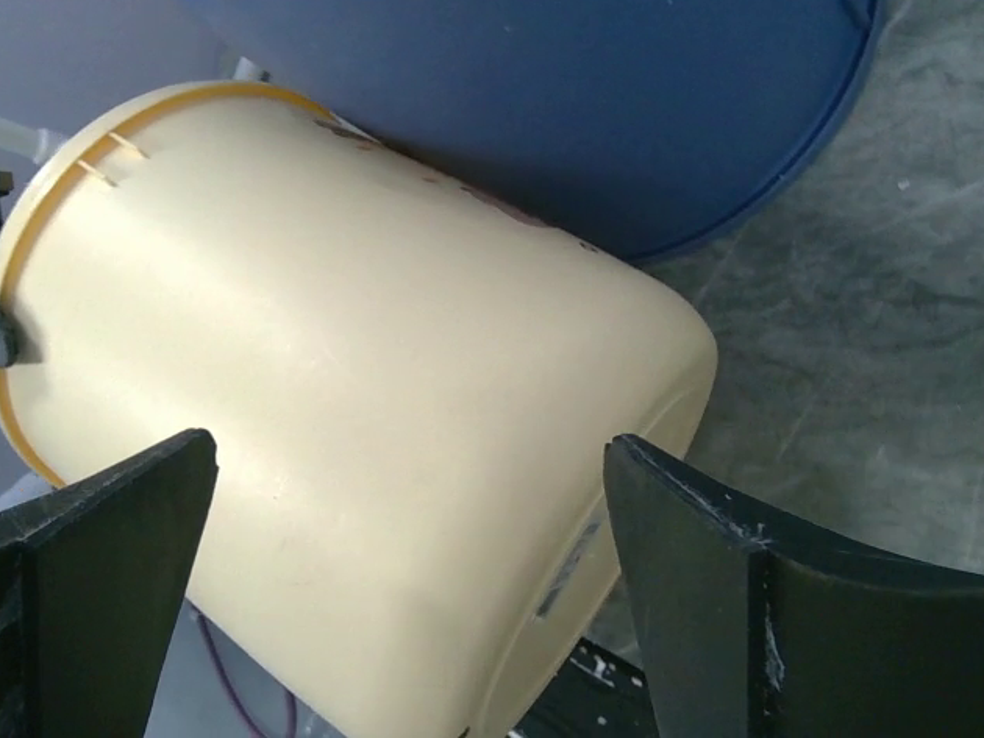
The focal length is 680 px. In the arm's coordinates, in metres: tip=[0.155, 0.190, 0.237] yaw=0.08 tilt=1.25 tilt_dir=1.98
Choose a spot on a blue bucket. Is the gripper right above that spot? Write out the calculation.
Blue bucket: pixel (631, 109)
Where the gripper would land: (542, 461)
Offset right in the picture ≈ -0.001 m
Offset up in the picture ≈ 0.144 m
Picture right, in the arm's axes = (cos(yaw), sin(yaw)) = (cos(0.08), sin(0.08)) = (0.997, 0.080)
Picture up, in the arm's axes = (-sin(yaw), cos(yaw)) = (-0.080, 0.997)
Move = offset right × picture right + offset up × picture up = -0.001 × (0.997, 0.080) + 0.144 × (-0.080, 0.997) = (-0.013, 0.143) m
Goal = tip + move = (0.155, 0.190) + (-0.013, 0.143) = (0.142, 0.333) m
Distance to move = √((-0.013)² + 0.143²) = 0.144 m
Lined up (within 0.02 m)? 0.144 ≥ 0.02, so no
